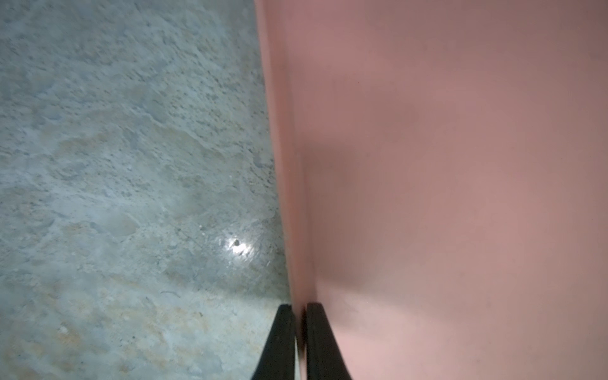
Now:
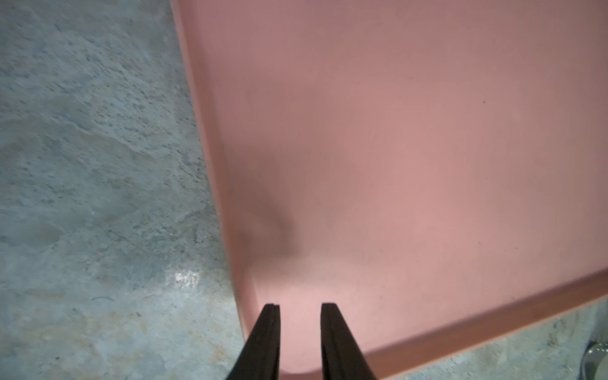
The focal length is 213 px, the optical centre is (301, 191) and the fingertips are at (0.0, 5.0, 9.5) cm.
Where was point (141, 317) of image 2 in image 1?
[203, 317]
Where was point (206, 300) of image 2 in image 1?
[266, 314]
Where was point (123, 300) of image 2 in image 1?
[188, 298]
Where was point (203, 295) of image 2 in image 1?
[263, 309]
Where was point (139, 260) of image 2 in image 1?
[204, 263]
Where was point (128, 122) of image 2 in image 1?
[200, 115]
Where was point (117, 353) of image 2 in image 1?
[181, 345]
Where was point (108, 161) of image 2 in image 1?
[179, 157]
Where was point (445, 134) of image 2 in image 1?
out of view
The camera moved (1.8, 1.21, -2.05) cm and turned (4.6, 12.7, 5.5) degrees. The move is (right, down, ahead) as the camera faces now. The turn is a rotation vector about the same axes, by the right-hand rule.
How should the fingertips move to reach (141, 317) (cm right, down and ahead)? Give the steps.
Match in image 1: (203, 317)
Lens distortion: small
With the camera's turn undone = (203, 317) rotated by (-4.6, -12.7, -5.5) degrees = (147, 375)
Disparity in y = 375 - 317 = 58 px
Pixels from centre = 375 - 191 = 184 px
Depth = (focal length * move down - pixels from centre * move ahead) / disparity = (213 * 1.21 - 184 * (-2.05)) / 58 = (257.73 - (-377.2)) / 58 = 634.93 / 58 = 10.9 cm
Right of the camera: about -8.2 cm
Down from the camera: about 6.1 cm
Offset = (right, down, depth) - fingertips = (-8.2, 6.1, 10.9) - (0.0, 5.0, 9.5) = (-8.2, 1.1, 1.4) cm
Between the fingers? no
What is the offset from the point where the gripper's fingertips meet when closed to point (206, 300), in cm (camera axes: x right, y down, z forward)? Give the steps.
Match in image 1: (266, 314)
Lens distortion: small
With the camera's turn undone = (266, 314) rotated by (-4.6, -12.7, -5.5) degrees = (226, 352)
Disparity in y = 352 - 300 = 52 px
Pixels from centre = 352 - 191 = 161 px
Depth = (focal length * move down - pixels from centre * move ahead) / disparity = (213 * 1.21 - 161 * (-2.05)) / 52 = (257.73 - (-330.05)) / 52 = 587.78 / 52 = 11.3 cm
Right of the camera: about -5.0 cm
Down from the camera: about 5.4 cm
Offset = (right, down, depth) - fingertips = (-5.0, 5.4, 11.3) - (0.0, 5.0, 9.5) = (-5.0, 0.4, 1.8) cm
Between the fingers? no
